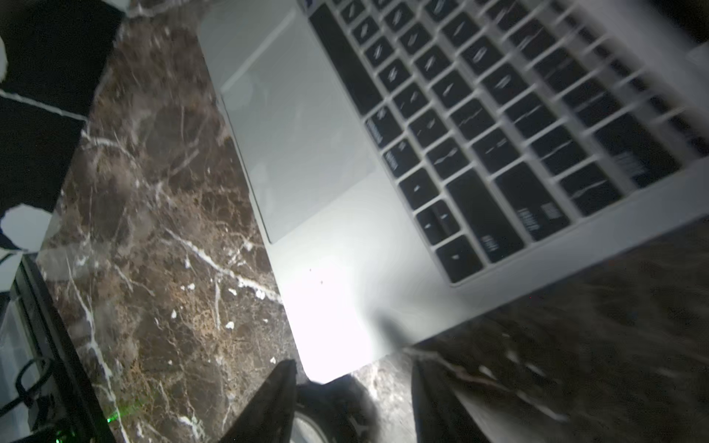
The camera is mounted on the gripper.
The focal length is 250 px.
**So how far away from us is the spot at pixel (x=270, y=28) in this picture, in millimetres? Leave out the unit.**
199

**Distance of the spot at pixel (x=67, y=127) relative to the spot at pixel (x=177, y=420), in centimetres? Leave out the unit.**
39.9

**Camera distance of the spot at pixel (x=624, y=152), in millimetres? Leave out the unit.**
99

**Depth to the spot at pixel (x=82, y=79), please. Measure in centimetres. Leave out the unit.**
33.4

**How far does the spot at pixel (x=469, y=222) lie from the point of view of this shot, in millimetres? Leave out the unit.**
121

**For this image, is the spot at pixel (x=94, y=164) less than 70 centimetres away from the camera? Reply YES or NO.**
YES

